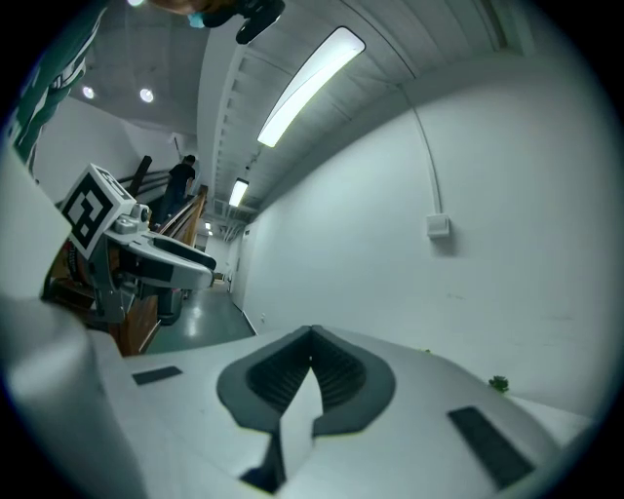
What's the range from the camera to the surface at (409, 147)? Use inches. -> That's 25.2 in.
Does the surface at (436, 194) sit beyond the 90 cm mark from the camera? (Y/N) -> N
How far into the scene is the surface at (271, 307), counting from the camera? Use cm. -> Looks like 160.1 cm.
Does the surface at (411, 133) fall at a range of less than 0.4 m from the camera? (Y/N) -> N
